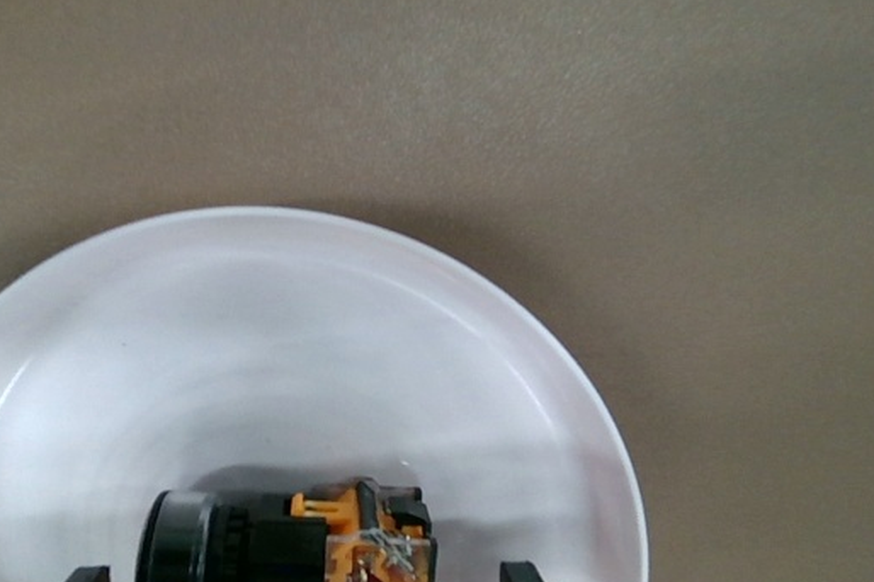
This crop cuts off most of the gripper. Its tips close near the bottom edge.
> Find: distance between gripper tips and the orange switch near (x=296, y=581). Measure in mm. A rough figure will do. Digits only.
14
